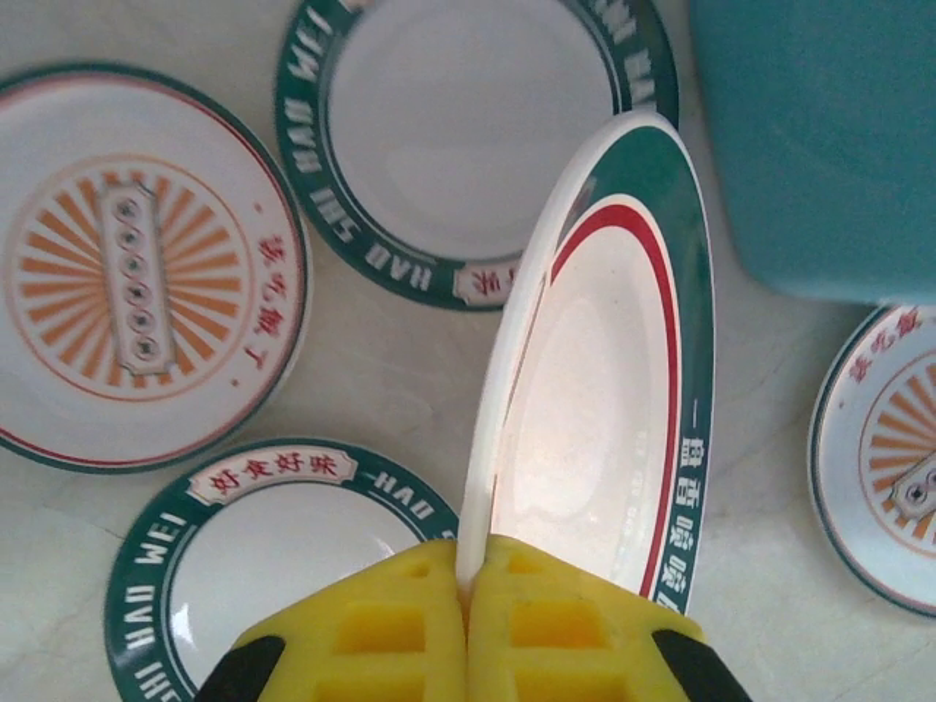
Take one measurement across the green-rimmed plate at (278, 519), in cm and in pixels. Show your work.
True size ≈ 15.7 cm
Edge pixels: (106, 637), (391, 461)
Size in pixels = √((391 - 106)² + (637 - 461)²) = 335 px
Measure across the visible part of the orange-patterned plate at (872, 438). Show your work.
True size ≈ 14.3 cm
Edge pixels: (872, 315), (872, 588)
Size in pixels = 588 - 315 = 273 px
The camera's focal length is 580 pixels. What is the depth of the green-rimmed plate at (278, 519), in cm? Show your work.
Depth = focal length × true size / size in pixels = 580 × 15.7 / 335 = 27.2 cm
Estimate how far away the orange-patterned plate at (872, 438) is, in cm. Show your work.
Depth = focal length × true size / size in pixels = 580 × 14.3 / 273 = 30.4 cm
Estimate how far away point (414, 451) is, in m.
0.283
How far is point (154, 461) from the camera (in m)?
0.263
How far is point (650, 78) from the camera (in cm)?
26.3
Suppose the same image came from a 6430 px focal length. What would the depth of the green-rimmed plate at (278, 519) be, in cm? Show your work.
Depth = focal length × true size / size in pixels = 6430 × 15.7 / 335 = 301.3 cm
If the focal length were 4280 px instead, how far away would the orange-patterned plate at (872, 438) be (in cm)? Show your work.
Depth = focal length × true size / size in pixels = 4280 × 14.3 / 273 = 224.2 cm
